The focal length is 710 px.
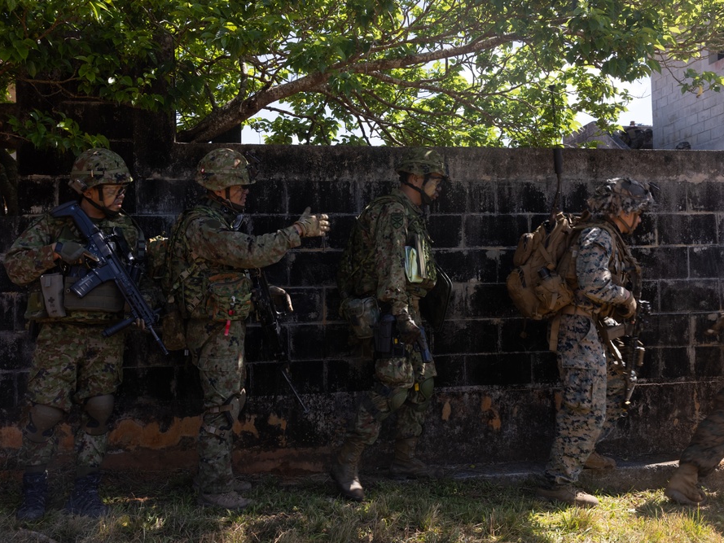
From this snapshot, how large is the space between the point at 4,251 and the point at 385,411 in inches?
103

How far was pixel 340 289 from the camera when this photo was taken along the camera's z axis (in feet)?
15.0

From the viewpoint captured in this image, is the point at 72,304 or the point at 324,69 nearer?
the point at 72,304

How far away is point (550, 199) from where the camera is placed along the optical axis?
5.13m

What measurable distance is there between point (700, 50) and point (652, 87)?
796 cm

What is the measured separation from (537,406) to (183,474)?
2480 mm

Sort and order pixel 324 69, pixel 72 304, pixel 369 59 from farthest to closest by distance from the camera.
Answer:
pixel 369 59, pixel 324 69, pixel 72 304

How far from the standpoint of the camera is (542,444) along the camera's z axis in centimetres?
505

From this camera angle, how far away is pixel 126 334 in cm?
462

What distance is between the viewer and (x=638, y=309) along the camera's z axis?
15.0 feet

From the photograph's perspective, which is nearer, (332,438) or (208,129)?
(332,438)

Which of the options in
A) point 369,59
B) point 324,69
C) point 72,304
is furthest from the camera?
point 369,59

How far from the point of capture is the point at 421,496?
4.27 meters

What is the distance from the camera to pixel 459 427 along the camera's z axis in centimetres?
496

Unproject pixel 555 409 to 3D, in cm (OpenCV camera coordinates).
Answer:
(140, 99, 509)

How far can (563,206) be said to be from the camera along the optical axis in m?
5.14

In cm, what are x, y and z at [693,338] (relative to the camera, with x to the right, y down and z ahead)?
(246, 50, 522)

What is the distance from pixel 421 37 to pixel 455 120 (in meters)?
2.30

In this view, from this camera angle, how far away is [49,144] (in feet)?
14.8

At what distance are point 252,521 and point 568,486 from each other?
6.18 feet

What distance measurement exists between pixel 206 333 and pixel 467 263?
6.26 ft

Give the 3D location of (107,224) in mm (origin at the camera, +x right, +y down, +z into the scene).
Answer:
(-1464, -272, 4126)

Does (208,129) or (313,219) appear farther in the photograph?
(208,129)
